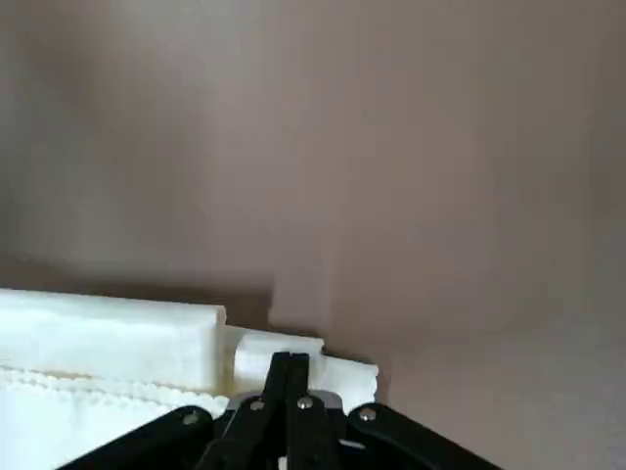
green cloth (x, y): Not in view.
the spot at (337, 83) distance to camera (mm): 171
